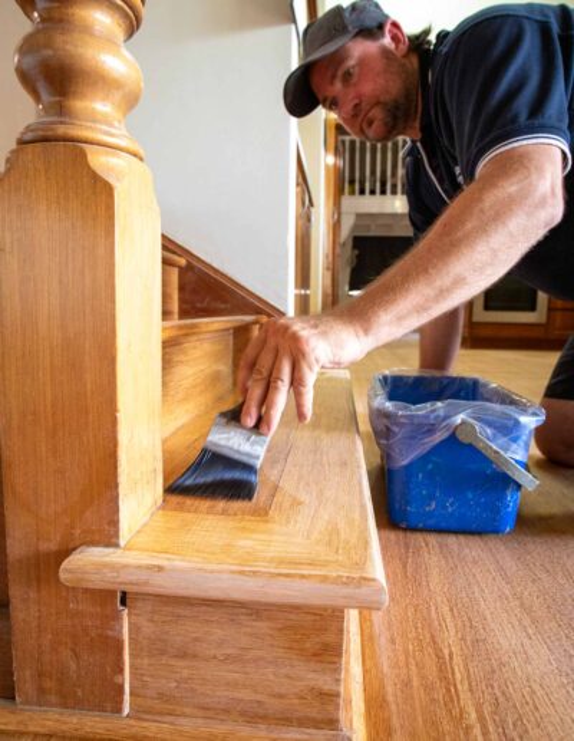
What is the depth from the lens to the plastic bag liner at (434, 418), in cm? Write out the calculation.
Edge pixels: (368, 415), (545, 415)
Actual span across the line of sight ≈ 30.9 cm
Apparent span = 545 - 368 = 177 px
Focal length ≈ 520 px
Depth = focal length * actual span / apparent span = 520 * 30.9 / 177 = 90.8 cm
